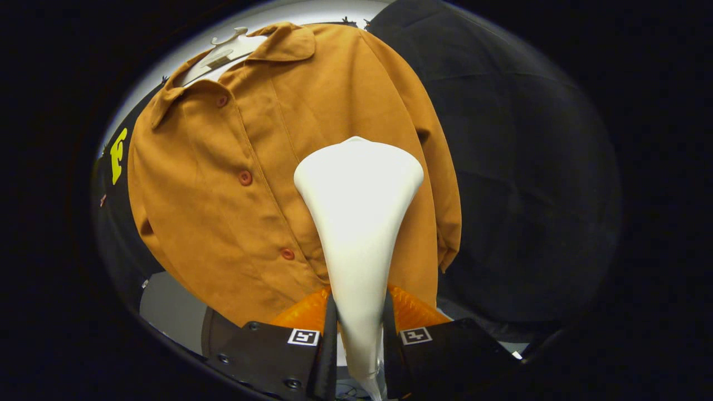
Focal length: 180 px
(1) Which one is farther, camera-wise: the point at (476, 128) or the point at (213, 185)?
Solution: The point at (476, 128)
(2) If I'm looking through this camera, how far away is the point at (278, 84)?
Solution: About 5.0 inches
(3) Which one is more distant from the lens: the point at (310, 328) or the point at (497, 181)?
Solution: The point at (497, 181)
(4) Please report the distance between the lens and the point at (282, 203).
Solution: About 6.5 inches
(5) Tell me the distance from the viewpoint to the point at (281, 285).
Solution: About 7.5 inches
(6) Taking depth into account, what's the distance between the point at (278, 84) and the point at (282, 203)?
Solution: About 5.6 inches
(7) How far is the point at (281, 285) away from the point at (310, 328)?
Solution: About 5.7 inches
